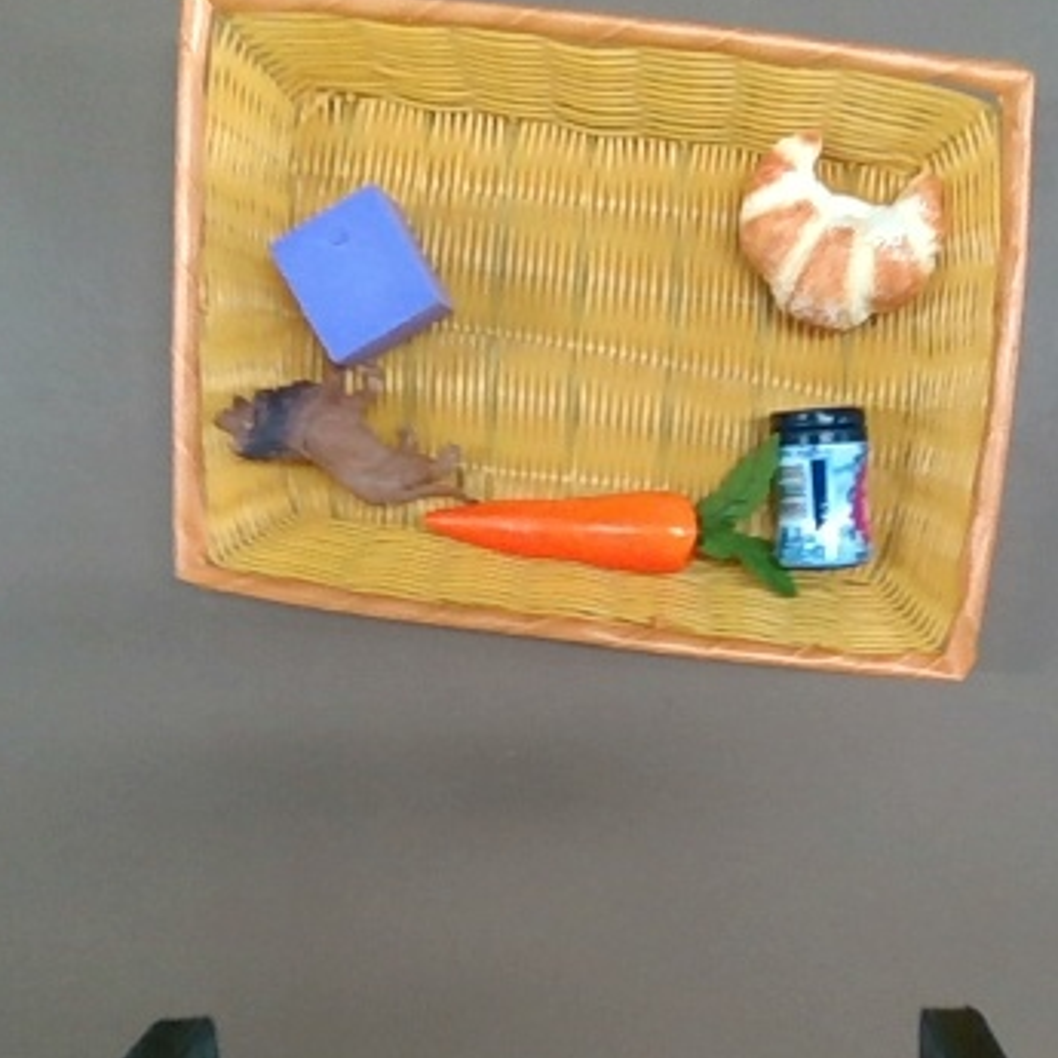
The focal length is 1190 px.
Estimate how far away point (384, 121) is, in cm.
60.4
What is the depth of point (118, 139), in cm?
61.8
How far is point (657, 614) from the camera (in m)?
0.593
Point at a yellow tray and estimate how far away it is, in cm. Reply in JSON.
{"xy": [562, 154], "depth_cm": 60.8}
